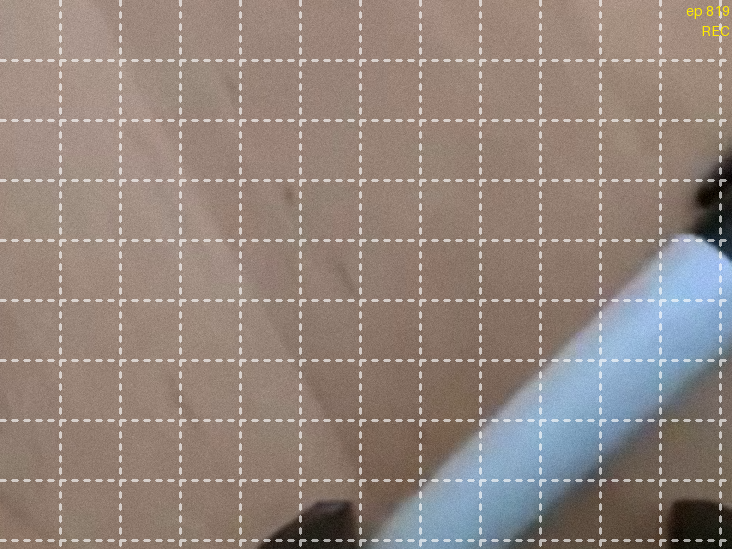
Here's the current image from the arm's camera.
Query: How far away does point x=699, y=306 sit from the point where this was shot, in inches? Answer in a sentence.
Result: It's 3.7 inches away.
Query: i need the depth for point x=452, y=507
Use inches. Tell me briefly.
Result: Somewhere near 3.7 inches.
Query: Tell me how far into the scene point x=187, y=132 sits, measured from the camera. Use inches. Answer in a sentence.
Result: It's roughly 4.4 inches from the lens.
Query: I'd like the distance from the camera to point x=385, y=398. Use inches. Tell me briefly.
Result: Estimated at 4.1 inches.
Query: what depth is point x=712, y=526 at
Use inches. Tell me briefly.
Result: Estimated at 3.7 inches.
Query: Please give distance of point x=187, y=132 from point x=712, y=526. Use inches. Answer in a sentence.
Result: It's about 2.7 inches.
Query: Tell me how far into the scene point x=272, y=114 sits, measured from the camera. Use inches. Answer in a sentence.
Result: It's 4.3 inches away.
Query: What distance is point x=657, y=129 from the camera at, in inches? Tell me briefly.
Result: Approximately 4.1 inches.
